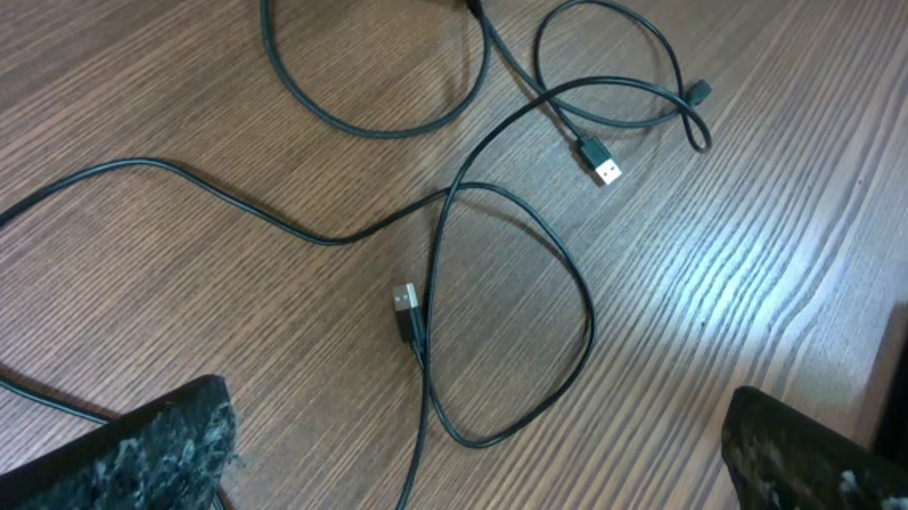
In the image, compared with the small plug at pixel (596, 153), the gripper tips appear lower.
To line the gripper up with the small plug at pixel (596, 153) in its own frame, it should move 70 mm to the right and 30 mm down.
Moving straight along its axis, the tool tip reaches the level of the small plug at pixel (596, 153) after 240 mm.
